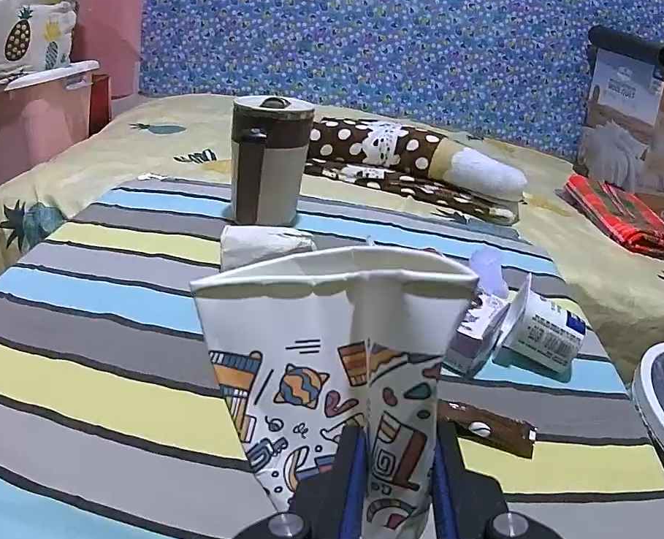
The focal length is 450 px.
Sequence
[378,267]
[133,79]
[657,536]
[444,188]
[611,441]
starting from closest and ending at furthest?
[378,267]
[657,536]
[611,441]
[444,188]
[133,79]

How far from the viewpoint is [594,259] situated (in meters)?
0.760

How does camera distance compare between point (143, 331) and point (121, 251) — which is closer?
point (143, 331)

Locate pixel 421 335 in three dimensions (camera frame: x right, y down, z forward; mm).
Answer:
(19, 14, 96)

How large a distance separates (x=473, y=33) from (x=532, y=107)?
347mm

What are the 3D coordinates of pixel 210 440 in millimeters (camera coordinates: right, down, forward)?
(-72, 95, 238)

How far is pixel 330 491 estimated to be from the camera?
8.6 cm

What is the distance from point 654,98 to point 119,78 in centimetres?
176.0

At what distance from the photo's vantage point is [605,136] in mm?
1264

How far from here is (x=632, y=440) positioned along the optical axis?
0.265 meters

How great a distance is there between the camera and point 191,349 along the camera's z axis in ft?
1.001

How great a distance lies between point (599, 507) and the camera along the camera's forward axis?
213 mm

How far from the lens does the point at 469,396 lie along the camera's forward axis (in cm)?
29.7

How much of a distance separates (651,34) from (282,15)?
1360mm

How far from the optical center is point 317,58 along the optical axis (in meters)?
1.420

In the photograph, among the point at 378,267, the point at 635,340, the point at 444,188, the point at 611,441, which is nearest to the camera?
the point at 378,267

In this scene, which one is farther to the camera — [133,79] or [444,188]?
[133,79]

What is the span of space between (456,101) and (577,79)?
470mm

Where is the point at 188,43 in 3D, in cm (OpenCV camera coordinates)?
(-52.5, -80.2, 139.4)

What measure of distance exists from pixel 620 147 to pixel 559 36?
474mm

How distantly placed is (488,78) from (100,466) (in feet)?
5.176

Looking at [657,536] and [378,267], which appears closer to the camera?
[378,267]

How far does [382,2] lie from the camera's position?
1.313m
